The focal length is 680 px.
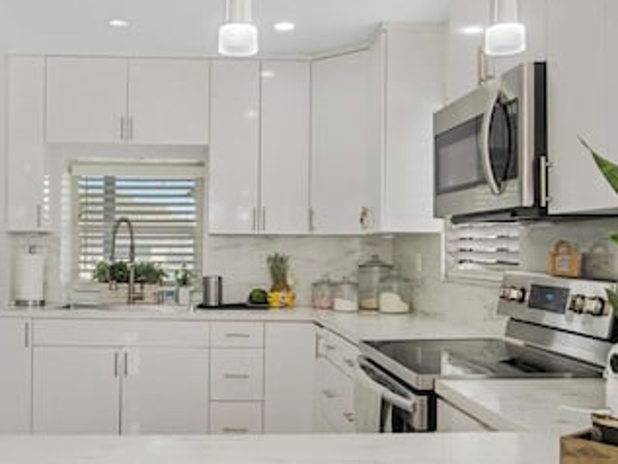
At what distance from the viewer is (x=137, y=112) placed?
4.13m

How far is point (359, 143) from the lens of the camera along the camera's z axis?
160 inches

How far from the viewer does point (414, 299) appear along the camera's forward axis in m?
4.15

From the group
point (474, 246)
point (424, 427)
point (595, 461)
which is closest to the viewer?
point (595, 461)

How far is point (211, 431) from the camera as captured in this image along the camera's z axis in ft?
12.5

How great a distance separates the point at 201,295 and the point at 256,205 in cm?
77

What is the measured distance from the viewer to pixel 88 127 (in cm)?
407

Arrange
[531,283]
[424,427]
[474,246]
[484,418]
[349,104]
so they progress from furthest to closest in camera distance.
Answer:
[349,104] > [474,246] > [531,283] > [424,427] > [484,418]

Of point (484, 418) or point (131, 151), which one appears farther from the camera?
point (131, 151)

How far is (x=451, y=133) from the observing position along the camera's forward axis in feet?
8.41

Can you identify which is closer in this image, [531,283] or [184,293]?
[531,283]

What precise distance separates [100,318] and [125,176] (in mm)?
1160

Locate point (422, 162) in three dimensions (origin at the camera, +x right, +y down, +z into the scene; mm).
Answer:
(579, -362, 3702)

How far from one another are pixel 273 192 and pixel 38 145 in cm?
149

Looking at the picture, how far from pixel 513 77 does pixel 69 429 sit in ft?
9.87

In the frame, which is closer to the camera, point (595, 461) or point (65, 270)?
point (595, 461)

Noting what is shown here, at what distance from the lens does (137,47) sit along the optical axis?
4.01 m

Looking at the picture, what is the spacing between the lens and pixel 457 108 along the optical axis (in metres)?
2.51

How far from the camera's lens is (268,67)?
13.9ft

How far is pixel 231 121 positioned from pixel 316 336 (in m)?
1.42

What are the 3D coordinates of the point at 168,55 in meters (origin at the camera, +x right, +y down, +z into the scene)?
(-0.87, -1.09, 4.15)

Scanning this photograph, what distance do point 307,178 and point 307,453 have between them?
315cm

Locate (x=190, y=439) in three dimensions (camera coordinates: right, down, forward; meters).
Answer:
(-0.22, 0.39, 1.25)
